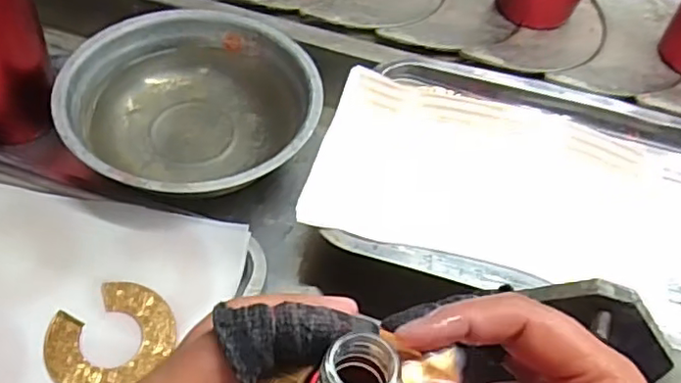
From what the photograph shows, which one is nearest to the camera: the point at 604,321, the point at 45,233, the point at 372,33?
the point at 604,321

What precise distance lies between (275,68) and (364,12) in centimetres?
12.0

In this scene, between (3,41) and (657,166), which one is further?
(657,166)

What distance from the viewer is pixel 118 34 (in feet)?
1.721

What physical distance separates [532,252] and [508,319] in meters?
0.229

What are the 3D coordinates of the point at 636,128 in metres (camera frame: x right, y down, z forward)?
(0.226, -0.046, 0.508)

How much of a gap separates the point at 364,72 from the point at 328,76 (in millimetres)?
29

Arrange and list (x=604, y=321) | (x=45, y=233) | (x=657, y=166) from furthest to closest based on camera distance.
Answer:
(x=657, y=166)
(x=45, y=233)
(x=604, y=321)

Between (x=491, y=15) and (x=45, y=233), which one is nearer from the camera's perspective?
(x=45, y=233)

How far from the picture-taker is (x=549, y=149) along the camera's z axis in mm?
492

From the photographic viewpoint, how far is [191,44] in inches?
21.48

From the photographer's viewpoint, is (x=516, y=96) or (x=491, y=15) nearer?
(x=516, y=96)

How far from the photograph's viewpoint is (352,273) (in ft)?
1.519

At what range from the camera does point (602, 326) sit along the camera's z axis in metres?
0.315

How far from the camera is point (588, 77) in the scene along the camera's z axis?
58.2 cm

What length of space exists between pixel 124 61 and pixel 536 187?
346 mm

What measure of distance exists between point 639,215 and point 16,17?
468 millimetres

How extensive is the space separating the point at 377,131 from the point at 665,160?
223 millimetres

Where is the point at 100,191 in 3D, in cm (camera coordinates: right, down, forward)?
(-18.7, 0.0, 46.8)

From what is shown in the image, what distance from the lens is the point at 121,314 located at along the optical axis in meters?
0.404

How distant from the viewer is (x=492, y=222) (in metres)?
0.451

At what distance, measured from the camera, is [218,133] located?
20.56 inches

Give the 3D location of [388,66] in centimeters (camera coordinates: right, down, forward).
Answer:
(3.7, -10.1, 52.6)
